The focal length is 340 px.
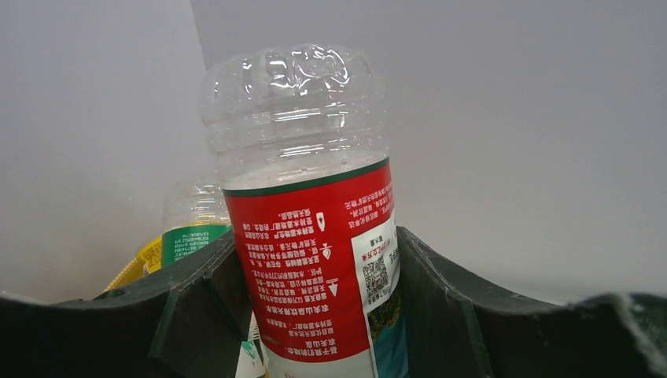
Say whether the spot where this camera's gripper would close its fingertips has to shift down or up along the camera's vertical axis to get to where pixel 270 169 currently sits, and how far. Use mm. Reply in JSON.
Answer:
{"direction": "up", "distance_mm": 23}

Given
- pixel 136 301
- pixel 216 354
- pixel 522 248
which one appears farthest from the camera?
pixel 522 248

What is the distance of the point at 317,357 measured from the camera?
0.098 meters

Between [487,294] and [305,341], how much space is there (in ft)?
0.172

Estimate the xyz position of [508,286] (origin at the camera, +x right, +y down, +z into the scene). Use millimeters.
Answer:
(320, 175, 637)

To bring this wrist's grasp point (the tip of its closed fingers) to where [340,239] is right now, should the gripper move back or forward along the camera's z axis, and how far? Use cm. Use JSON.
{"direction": "back", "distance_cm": 5.6}

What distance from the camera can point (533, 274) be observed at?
60.6 centimetres

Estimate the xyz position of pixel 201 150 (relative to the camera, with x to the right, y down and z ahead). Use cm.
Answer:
(-18.6, -5.7, 46.3)

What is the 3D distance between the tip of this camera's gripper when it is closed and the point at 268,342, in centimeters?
5.6

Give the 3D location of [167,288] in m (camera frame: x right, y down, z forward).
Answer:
(-0.038, 0.021, 0.076)

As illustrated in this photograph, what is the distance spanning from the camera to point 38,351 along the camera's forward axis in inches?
1.61

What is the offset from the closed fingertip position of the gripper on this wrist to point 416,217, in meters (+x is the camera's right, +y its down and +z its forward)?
(0.134, 0.024, 0.413)

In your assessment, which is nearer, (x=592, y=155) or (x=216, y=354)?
(x=216, y=354)

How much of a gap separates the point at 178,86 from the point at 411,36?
277 mm

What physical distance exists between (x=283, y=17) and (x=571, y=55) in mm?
325

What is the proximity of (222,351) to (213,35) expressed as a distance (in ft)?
1.353

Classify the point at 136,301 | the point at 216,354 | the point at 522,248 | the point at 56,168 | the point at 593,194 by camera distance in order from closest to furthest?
the point at 136,301 → the point at 216,354 → the point at 56,168 → the point at 593,194 → the point at 522,248

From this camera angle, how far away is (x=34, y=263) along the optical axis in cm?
25.2

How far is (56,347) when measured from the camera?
1.71 inches

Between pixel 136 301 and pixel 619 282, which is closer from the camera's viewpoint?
pixel 136 301

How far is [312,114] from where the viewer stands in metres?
0.100

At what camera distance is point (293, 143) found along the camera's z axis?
9.8 centimetres

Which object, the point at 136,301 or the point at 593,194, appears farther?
the point at 593,194

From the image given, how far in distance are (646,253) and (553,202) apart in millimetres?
191

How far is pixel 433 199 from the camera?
1.745 ft

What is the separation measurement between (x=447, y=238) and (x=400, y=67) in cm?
30.7

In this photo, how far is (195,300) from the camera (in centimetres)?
7.7
